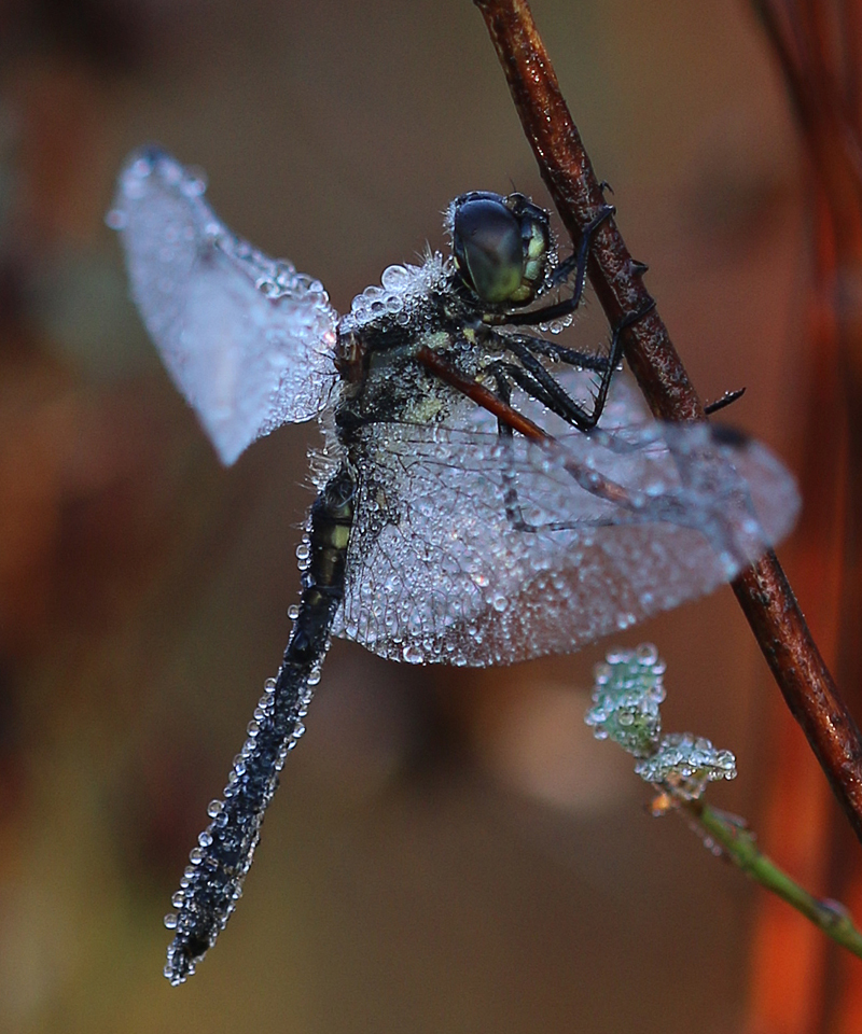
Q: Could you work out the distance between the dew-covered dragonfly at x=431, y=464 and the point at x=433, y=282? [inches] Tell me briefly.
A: Straight line: 0.3 in.
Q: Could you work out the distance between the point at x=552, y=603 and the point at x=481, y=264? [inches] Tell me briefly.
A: Straight line: 0.5 in.
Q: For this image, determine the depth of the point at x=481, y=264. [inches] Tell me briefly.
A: Looks like 1.7 in.
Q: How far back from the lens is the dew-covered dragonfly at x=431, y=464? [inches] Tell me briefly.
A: Looks like 1.7 in.
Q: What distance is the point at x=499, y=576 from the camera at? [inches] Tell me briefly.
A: The point at x=499, y=576 sits about 1.7 in away.
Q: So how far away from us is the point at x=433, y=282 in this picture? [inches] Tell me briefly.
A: I'd say 1.8 in.
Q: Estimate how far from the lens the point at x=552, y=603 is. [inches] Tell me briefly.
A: Approximately 1.6 in.
